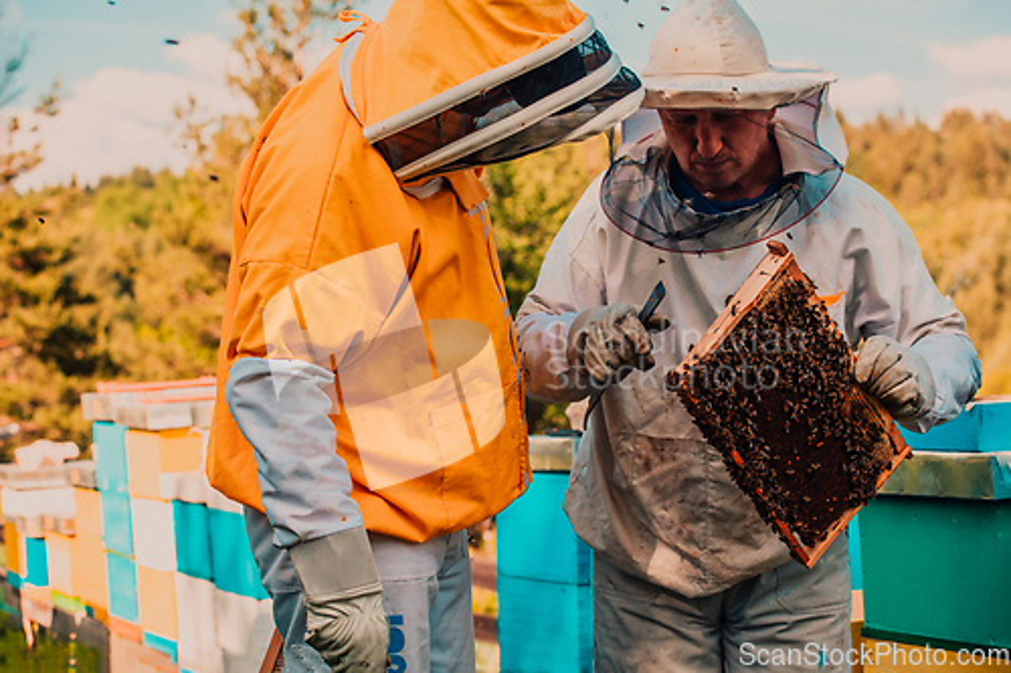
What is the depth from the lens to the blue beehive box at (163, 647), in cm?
525.8
